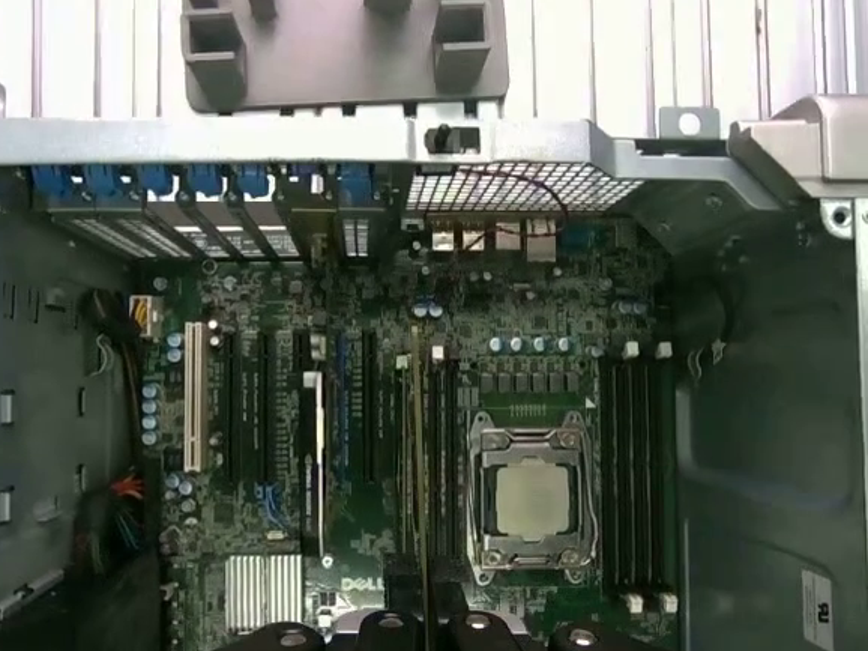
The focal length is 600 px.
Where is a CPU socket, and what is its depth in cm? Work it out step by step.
Pixel: (532, 519)
Opposite edges: (531, 429), (531, 569)
Span in pixels = 569 − 429 = 140 px
Physical span ≈ 8.3 cm
Distance = focal length × physical span ÷ span in pixels = 600 × 8.3 ÷ 140 = 35.6 cm
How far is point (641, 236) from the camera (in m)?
0.367
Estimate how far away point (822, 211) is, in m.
0.218
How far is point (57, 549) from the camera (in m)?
0.269
